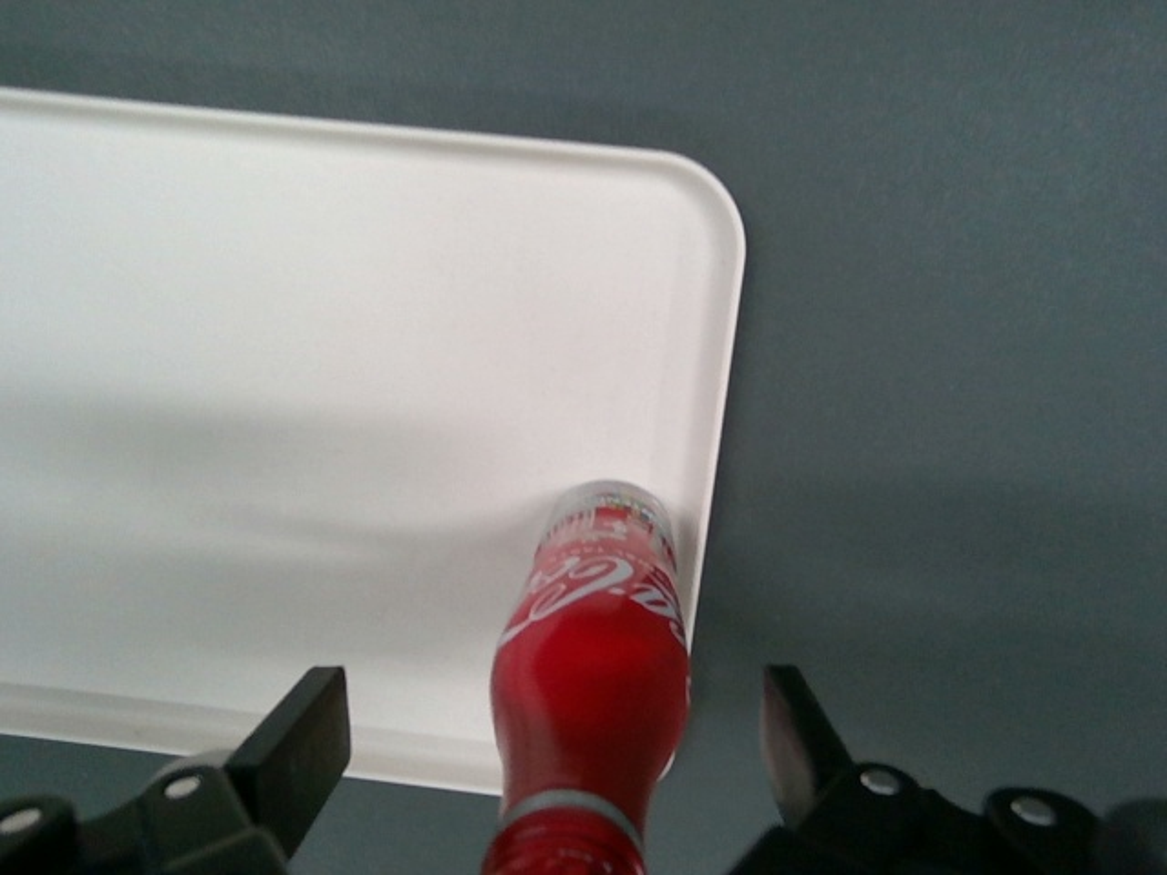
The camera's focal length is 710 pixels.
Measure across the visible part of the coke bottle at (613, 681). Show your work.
True span ≈ 4.8 cm
Opposite edges: (491, 676), (689, 685)
Span in pixels = sqrt((689 - 491)^2 + (685 - 676)^2) = 198 px
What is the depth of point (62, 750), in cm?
32.3
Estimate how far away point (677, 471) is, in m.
0.28
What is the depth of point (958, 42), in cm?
25.1
